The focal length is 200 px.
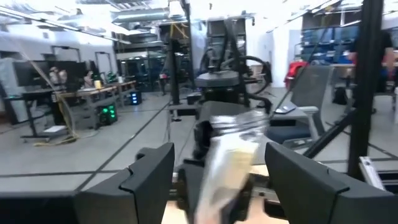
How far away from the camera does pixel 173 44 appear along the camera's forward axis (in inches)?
47.32

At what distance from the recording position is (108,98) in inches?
195.63

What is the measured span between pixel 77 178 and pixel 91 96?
2460 mm

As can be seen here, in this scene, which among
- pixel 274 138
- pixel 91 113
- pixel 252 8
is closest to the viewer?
pixel 274 138

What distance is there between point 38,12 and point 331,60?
647.9cm

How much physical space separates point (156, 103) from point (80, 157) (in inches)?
123.46

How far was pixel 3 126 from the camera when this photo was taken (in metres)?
4.665

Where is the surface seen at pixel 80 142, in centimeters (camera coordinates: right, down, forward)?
(-214.5, 51.3, 358.9)

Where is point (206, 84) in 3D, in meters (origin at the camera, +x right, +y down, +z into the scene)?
(0.008, -0.039, 0.263)

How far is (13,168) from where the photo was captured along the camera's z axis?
108.77 inches

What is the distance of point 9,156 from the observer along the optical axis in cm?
316.0

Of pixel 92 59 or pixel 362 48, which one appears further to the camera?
pixel 92 59

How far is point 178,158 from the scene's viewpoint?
2654mm

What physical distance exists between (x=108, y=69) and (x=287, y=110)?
16.626 feet

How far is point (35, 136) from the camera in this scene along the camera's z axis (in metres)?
3.851

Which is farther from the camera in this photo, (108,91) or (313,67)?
(108,91)

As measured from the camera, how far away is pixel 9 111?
3.907 metres

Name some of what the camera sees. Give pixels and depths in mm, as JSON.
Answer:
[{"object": "office chair", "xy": [311, 81], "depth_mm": 1886}]
